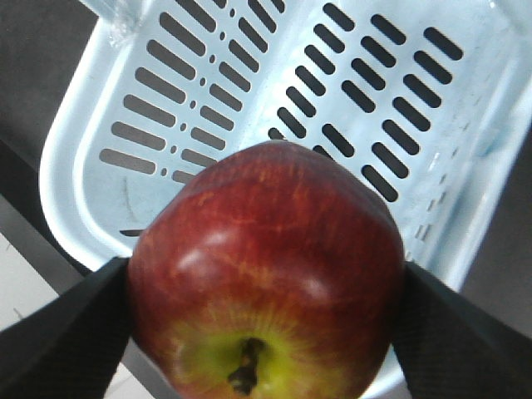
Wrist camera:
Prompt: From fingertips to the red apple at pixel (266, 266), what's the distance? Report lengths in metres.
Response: Approx. 0.033 metres.

